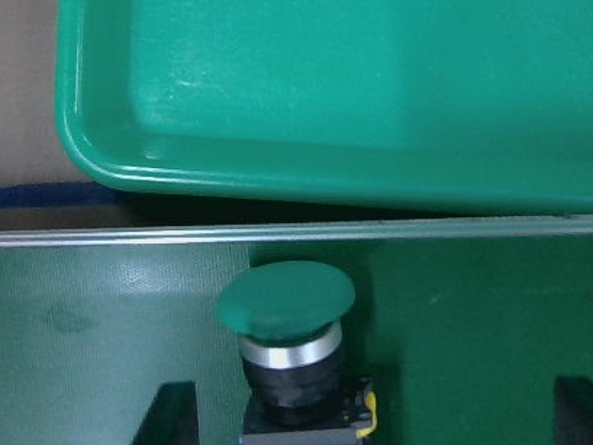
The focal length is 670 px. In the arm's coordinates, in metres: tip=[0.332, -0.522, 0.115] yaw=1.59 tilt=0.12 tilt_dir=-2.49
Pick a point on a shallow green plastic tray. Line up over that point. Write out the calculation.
Shallow green plastic tray: at (484, 10)
Where the gripper would land: (372, 344)
Offset right in the image ≈ 0.046 m
Offset up in the image ≈ 0.113 m
Image right, in the arm's axes = (cos(yaw), sin(yaw)) = (cos(1.59), sin(1.59)) = (-0.019, 1.000)
Image up, in the arm's axes = (-sin(yaw), cos(yaw)) = (-1.000, -0.019)
Move = offset right × image right + offset up × image up = 0.046 × (-0.019, 1.000) + 0.113 × (-1.000, -0.019) = (-0.114, 0.044) m
Target = tip + move = (0.332, -0.522) + (-0.114, 0.044) = (0.218, -0.478) m
Length of the move = √((-0.114)² + 0.044²) = 0.122 m
Already lined up (within 0.02 m)? 0.122 ≥ 0.02, so no
